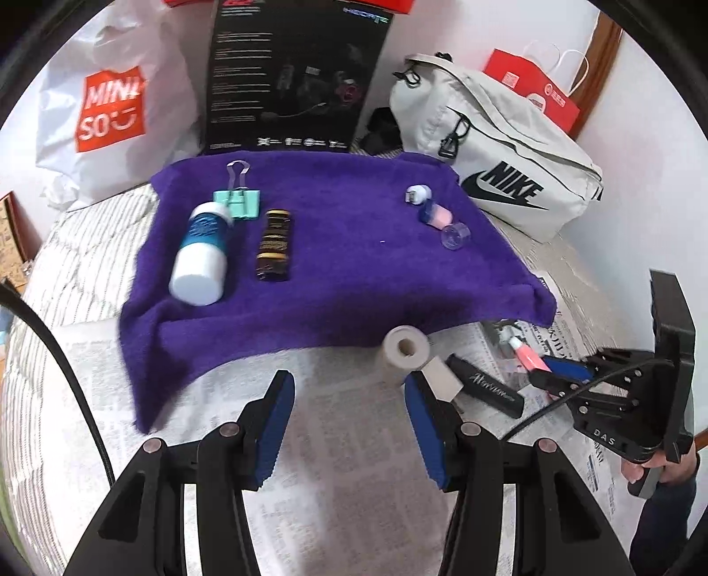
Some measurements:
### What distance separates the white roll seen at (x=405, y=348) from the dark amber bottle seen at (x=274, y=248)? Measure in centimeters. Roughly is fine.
About 12 centimeters.

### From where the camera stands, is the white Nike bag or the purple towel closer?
I'd say the purple towel.

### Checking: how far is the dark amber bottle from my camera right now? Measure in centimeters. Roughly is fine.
Its depth is about 20 centimeters.

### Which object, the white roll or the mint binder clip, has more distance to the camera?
My answer is the mint binder clip.

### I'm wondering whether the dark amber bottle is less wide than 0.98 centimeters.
no

